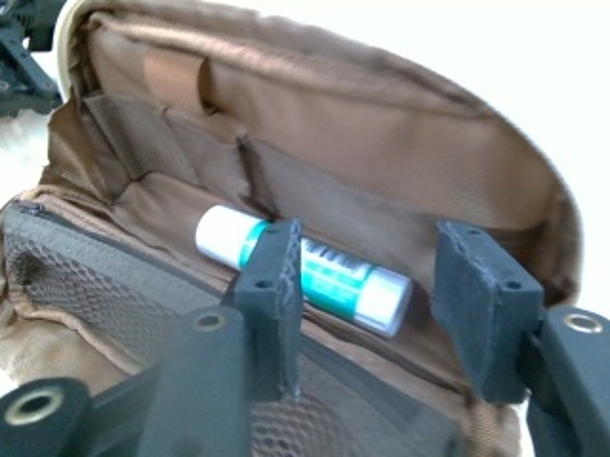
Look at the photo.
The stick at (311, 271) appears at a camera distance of 15.9 cm.
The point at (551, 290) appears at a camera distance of 9.0 cm.
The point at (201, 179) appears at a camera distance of 20.4 cm.
